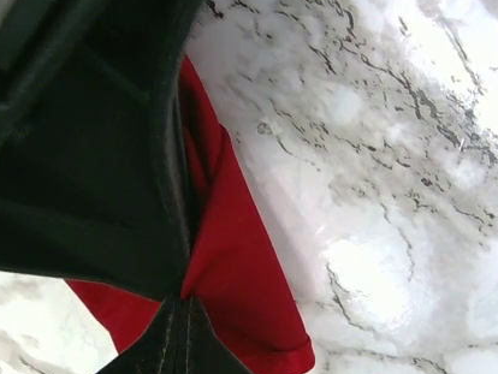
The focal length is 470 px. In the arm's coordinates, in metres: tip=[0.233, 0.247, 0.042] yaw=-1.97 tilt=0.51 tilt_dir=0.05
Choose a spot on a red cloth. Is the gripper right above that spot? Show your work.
Red cloth: at (236, 274)
Where the gripper would land: (203, 270)
Error right in the image ≈ 0.015 m
Error up in the image ≈ 0.008 m
Image right, in the arm's axes = (cos(yaw), sin(yaw)) = (cos(-1.97), sin(-1.97)) = (-0.389, -0.921)
Image up, in the arm's axes = (-sin(yaw), cos(yaw)) = (0.921, -0.389)
Move = error right × image right + error up × image up = 0.015 × (-0.389, -0.921) + 0.008 × (0.921, -0.389) = (0.002, -0.017) m
Goal = tip + move = (0.233, 0.247) + (0.002, -0.017) = (0.235, 0.230) m
Distance to move = √(0.002² + (-0.017)²) = 0.017 m
Lined up (within 0.02 m)? 0.017 < 0.02, so yes
